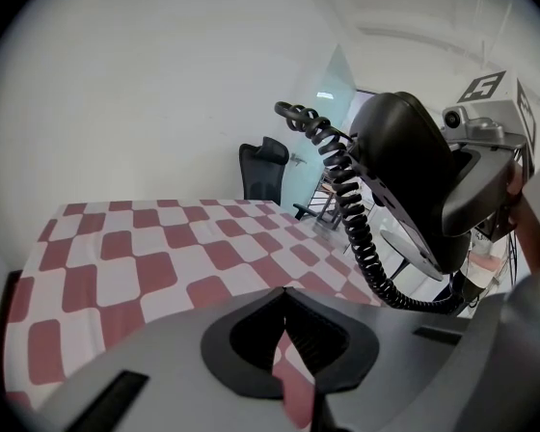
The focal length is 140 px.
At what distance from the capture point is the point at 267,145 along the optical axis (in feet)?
3.313

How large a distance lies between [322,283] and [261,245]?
18.2 cm

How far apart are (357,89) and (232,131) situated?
208.8 cm

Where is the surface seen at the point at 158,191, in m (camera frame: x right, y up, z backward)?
(-0.711, 0.155, -0.814)

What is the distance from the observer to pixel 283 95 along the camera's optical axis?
102.5 centimetres

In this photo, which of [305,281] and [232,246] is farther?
[232,246]

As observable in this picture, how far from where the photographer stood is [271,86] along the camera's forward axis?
917 millimetres

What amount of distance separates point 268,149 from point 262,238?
84.2cm

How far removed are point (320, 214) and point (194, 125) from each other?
2.839 metres

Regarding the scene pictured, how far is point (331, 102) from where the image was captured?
4.475 ft

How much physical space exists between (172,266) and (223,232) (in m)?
0.159

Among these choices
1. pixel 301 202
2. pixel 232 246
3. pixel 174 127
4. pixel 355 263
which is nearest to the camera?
pixel 232 246

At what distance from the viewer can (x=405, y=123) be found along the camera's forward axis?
0.157 feet

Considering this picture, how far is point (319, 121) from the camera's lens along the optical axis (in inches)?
2.80

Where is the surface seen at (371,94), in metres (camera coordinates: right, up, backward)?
(1.421, 1.783, -1.431)

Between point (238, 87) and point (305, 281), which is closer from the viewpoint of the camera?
point (305, 281)

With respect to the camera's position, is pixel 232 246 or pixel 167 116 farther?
pixel 167 116

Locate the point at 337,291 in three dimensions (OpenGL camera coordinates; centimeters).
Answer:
(15.8, -18.3, -30.4)

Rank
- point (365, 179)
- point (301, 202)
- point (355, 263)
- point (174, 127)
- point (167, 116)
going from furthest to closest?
point (301, 202)
point (174, 127)
point (167, 116)
point (355, 263)
point (365, 179)

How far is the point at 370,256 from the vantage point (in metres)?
0.079

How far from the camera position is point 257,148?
103.1cm

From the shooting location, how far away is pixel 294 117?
2.97 inches

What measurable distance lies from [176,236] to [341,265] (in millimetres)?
461
